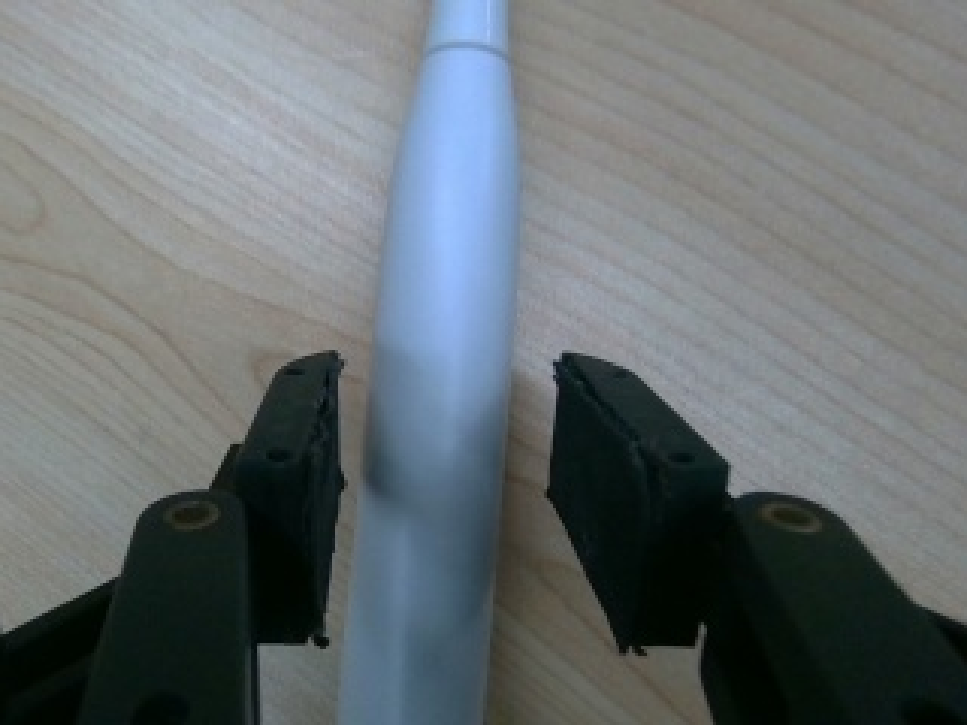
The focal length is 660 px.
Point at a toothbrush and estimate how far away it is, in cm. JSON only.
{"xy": [418, 629], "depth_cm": 8.8}
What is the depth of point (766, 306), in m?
0.125
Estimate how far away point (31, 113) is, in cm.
13.5
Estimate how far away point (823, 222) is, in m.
0.124
